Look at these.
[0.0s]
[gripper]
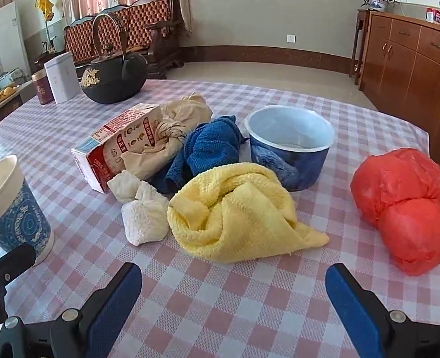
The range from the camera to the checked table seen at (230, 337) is 12.0 centimeters.
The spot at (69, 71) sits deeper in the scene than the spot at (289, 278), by 35.0 centimeters.
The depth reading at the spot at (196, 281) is 15.2 centimeters.
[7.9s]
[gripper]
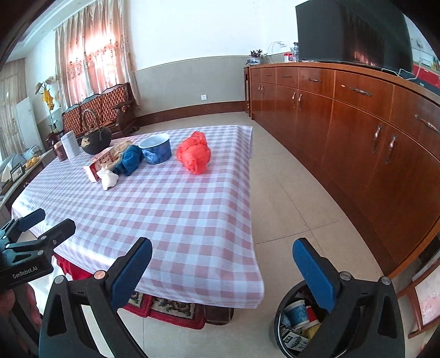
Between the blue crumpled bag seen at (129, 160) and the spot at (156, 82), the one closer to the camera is the blue crumpled bag seen at (129, 160).
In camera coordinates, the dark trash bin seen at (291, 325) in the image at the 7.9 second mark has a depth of 36.4 centimeters.
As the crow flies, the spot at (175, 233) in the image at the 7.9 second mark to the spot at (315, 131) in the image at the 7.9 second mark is 105.8 centimeters.
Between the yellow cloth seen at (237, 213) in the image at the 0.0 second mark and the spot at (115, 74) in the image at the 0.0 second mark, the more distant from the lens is the spot at (115, 74) in the image at the 0.0 second mark.
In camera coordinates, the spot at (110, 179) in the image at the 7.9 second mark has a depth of 31.9 centimeters.
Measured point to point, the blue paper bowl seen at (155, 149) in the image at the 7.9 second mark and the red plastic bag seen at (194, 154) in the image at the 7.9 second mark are 11.5 centimeters apart.
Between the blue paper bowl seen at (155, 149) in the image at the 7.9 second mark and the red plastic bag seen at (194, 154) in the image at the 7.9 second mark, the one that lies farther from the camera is the blue paper bowl.
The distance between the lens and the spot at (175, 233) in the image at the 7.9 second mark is 22.0 centimeters.
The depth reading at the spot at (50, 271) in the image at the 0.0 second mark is 15.8 centimeters.
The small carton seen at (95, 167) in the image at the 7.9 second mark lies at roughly 35.4 centimeters from the camera.
